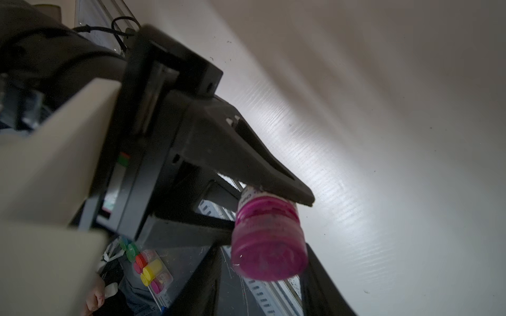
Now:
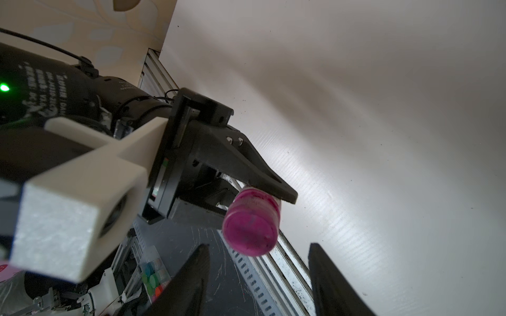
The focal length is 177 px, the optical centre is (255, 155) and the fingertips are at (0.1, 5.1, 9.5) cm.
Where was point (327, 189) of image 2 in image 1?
[339, 179]
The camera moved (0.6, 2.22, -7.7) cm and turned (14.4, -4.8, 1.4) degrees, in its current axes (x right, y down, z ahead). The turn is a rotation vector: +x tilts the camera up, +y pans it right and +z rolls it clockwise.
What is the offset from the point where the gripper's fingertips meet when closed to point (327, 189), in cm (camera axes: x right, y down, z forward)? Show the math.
Match in image 1: (339, 179)
Lens distortion: small
Without the rotation = (339, 179) rotated by (-14.4, 4.8, -1.4) degrees = (366, 227)
Disparity in x = 366 − 327 = 39 px
Pixels from centre = 366 − 255 = 111 px
Depth = (focal length × move right − pixels from centre × move ahead) ÷ disparity = (177 × 0.6 − 111 × (-7.7)) ÷ 39 = (106.2 − (-854.7)) ÷ 39 = 960.9 ÷ 39 = 24.6 cm
Right of the camera ≈ 10.0 cm
Down from the camera ≈ 4.5 cm
Offset = (right, down, depth) − fingertips = (10.0, 4.5, 24.6) − (0.1, 5.1, 9.5) = (9.9, -0.6, 15.1) cm
Between the fingers? no
